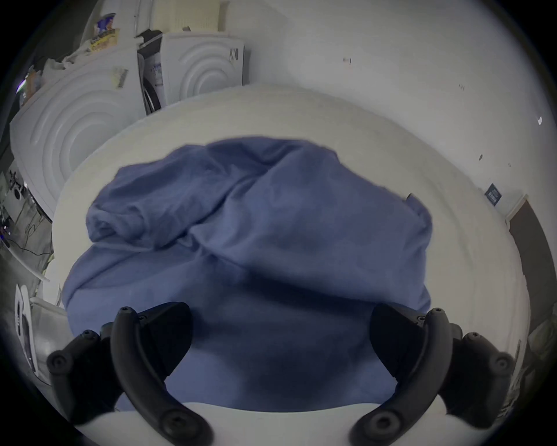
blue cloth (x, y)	<271, 225>
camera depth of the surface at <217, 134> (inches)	9.8
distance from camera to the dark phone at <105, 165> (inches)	Can't see any dark phone.
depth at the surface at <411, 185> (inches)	8.9
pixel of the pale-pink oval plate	Can't see any pale-pink oval plate.
